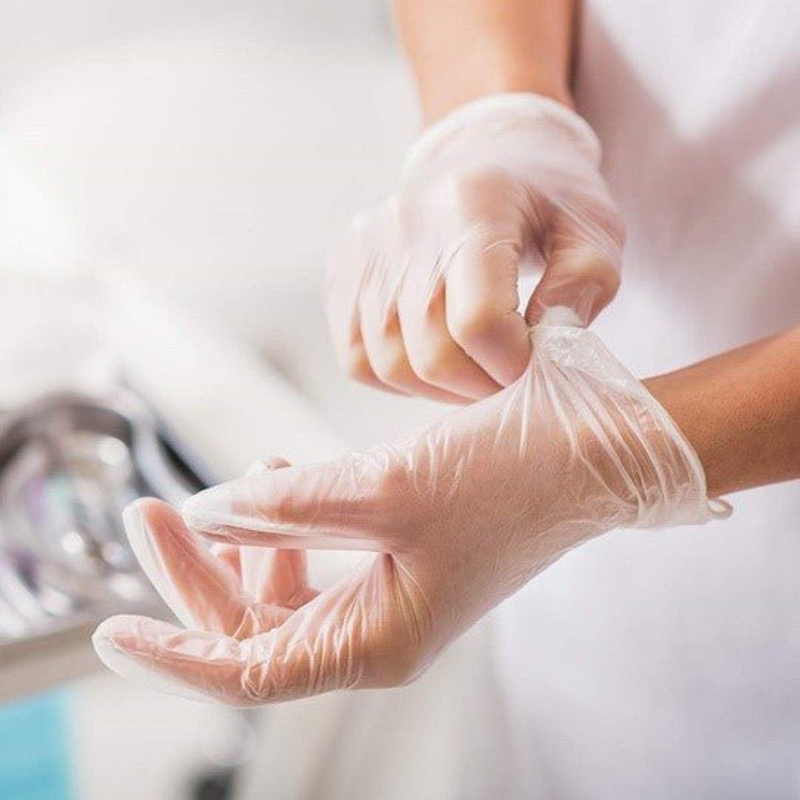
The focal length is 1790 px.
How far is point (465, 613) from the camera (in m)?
0.61
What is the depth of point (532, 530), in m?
0.61
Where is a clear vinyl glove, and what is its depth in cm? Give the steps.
Position in the image: (414, 526)
Edge pixels: (108, 663), (670, 419)
Size in the image = √((670 - 108)² + (663 - 419)²) = 613 px
Physical size ≈ 20.5 cm
Distance from the camera = focal length × physical size / size in the image = 1790 × 20.5 / 613 = 59.9 cm
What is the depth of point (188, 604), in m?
0.61
